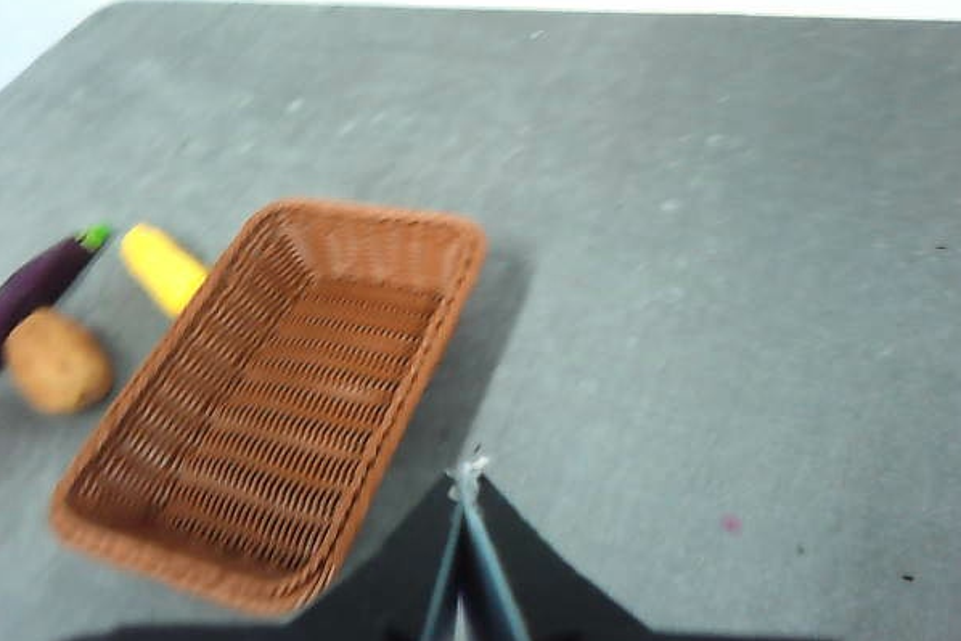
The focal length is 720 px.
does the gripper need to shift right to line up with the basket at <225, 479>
Nope.

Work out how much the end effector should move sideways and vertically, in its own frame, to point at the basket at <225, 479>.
Left by 16 cm and down by 18 cm.

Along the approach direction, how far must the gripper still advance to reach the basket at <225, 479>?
30 cm.

